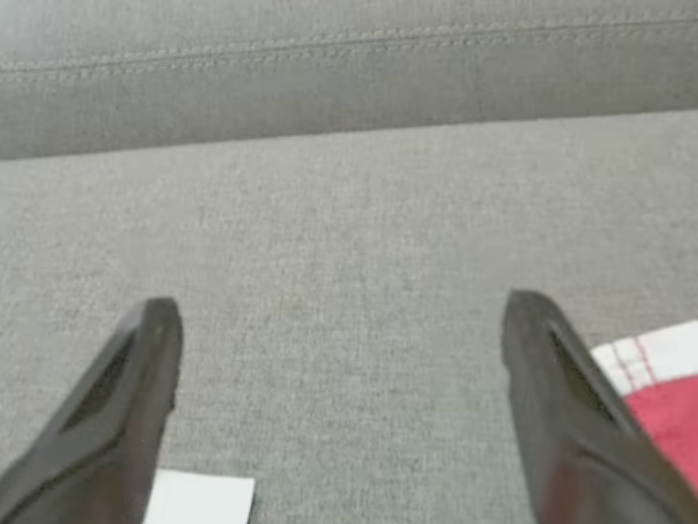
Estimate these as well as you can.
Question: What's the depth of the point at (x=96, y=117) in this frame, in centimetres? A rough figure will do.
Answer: 44 cm

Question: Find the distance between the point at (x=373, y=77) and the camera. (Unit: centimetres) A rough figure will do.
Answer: 42 cm

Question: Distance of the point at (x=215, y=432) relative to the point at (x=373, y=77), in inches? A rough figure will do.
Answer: 10 in

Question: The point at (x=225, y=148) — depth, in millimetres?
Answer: 332 mm

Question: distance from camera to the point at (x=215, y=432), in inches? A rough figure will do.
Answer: 8 in

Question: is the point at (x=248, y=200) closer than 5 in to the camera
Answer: nope

